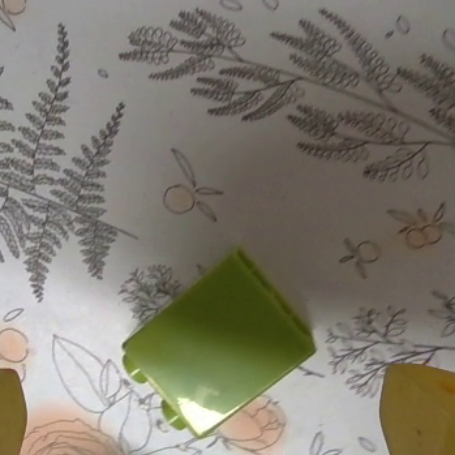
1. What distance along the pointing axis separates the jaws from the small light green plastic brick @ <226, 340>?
About 2.9 centimetres
